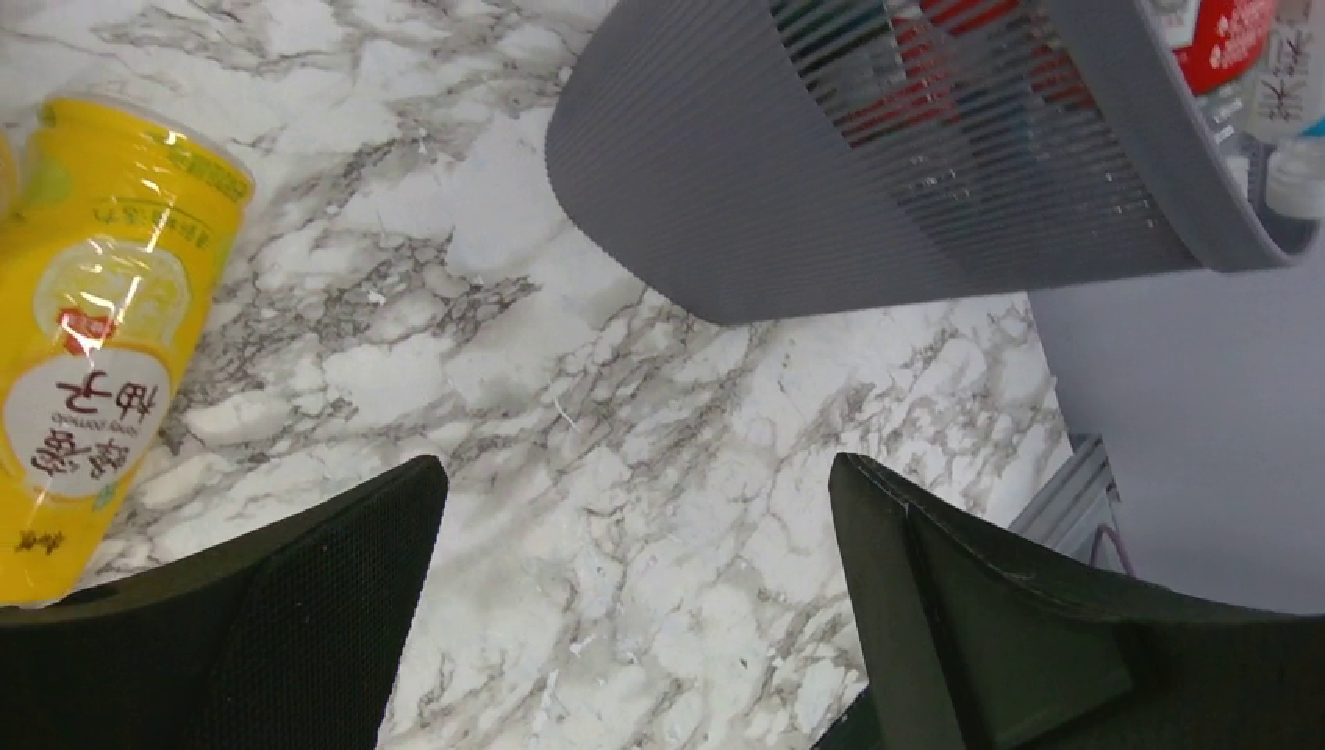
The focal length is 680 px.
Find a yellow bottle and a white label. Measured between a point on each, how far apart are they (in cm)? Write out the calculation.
Yellow bottle: pixel (117, 233), depth ≈ 22.9 cm
White label: pixel (85, 405), depth ≈ 22.6 cm
Difference in the image plane ≈ 5.9 cm
Depth difference = 22.9 - 22.6 = 0.3 cm
Distance = √(difference in the image plane² + depth difference²) = √(5.9² + 0.3²) = 5.9 cm
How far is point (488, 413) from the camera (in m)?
0.372
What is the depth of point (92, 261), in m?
0.225
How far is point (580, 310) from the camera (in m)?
0.411
